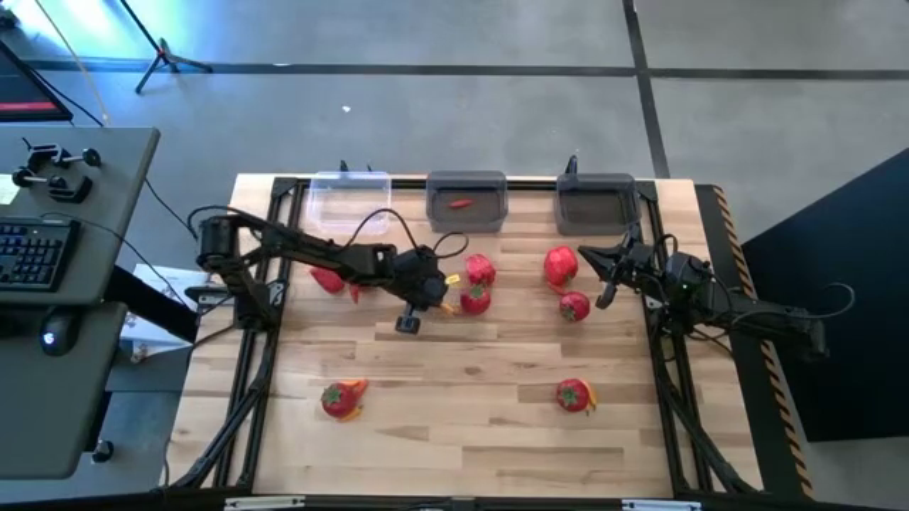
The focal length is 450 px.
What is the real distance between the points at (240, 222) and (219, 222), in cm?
3.6
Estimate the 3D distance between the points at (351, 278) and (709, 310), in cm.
67.1
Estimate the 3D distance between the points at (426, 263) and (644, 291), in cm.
42.6
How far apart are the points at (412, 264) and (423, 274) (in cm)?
3.0
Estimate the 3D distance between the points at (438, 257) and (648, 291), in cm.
43.4
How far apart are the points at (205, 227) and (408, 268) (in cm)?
34.6
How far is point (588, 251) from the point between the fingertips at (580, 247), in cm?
2.1
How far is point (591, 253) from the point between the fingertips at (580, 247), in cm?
2.7
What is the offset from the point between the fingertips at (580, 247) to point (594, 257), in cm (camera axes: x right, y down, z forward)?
2.2, 2.0, -2.1
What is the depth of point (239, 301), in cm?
88.1
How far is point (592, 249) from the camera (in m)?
0.911
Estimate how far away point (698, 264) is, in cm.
79.9
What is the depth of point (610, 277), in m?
0.886
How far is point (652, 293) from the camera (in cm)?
87.2
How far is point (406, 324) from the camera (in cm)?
94.8
